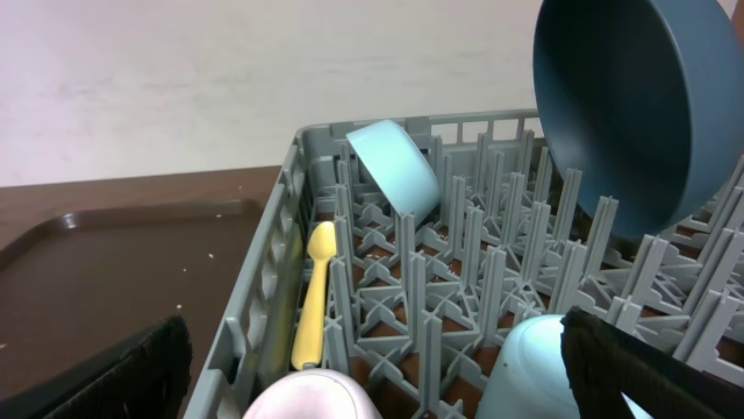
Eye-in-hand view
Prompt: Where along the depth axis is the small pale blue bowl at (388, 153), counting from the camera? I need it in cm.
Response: 34.8 centimetres

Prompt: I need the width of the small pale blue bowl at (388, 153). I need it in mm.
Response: 50 millimetres

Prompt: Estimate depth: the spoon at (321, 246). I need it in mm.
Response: 367 millimetres

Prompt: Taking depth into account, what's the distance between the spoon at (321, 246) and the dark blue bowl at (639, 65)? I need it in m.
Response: 0.310 metres

